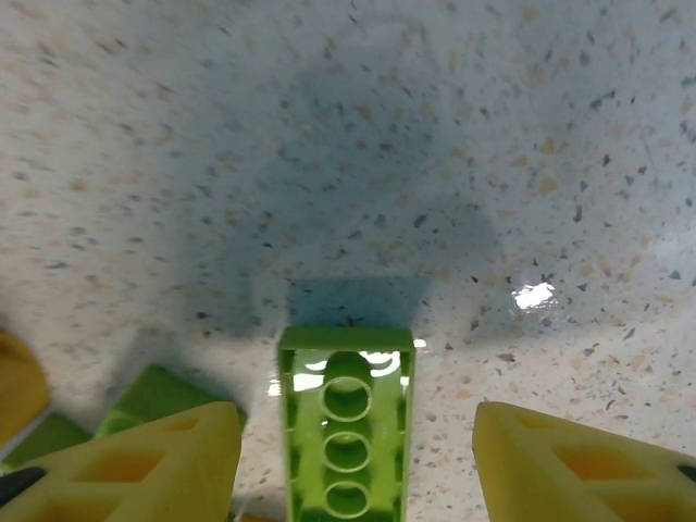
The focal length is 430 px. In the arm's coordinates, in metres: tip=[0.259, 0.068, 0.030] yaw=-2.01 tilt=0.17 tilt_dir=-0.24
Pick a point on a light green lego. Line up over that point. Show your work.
Light green lego: at (346, 377)
Spot straight below the gripper: (357, 398)
Gap right in the image ≈ -0.002 m
Gap up in the image ≈ 0.007 m
Image right, in the arm's axes = (cos(yaw), sin(yaw)) = (cos(-2.01), sin(-2.01)) = (-0.425, -0.905)
Image up, in the arm's axes = (-sin(yaw), cos(yaw)) = (0.905, -0.425)
Move = gap right · image right + gap up · image up = -0.002 · (-0.425, -0.905) + 0.007 · (0.905, -0.425) = (0.007, -0.001) m
Target = tip + move = (0.259, 0.068) + (0.007, -0.001) = (0.266, 0.067) m
Length of the move = √(0.007² + (-0.001)²) = 0.007 m
Lined up before moving (within 0.02 m)? 0.007 < 0.02, so yes
